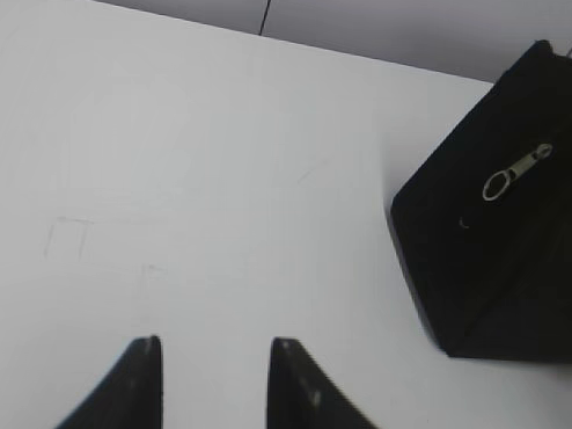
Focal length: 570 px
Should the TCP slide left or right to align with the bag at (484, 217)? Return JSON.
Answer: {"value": "right"}
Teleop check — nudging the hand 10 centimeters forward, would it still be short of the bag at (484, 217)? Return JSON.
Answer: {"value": true}
